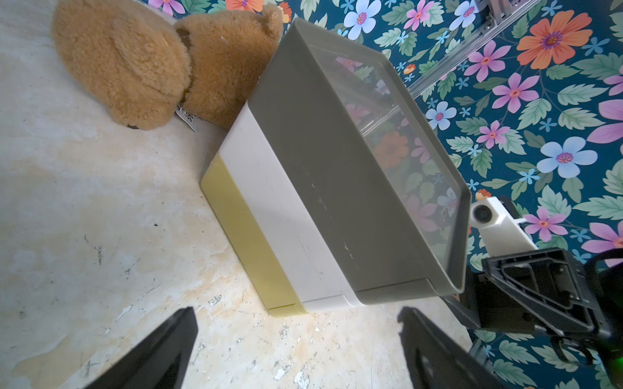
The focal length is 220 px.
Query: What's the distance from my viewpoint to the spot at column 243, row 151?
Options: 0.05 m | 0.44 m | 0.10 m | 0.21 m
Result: 0.21 m
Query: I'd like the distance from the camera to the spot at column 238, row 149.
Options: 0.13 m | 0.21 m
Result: 0.21 m
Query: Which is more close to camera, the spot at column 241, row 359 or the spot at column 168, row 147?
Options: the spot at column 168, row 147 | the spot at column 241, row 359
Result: the spot at column 241, row 359
